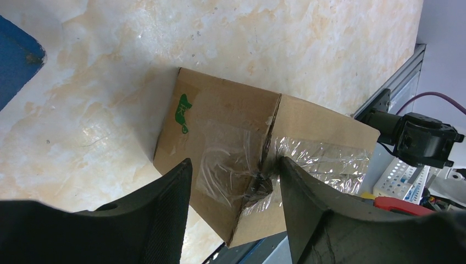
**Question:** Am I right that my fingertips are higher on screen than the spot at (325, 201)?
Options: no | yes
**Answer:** yes

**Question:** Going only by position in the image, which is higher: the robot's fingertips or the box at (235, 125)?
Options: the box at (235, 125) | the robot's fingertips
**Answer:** the box at (235, 125)

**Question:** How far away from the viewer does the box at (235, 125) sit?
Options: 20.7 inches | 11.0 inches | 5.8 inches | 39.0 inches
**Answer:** 5.8 inches

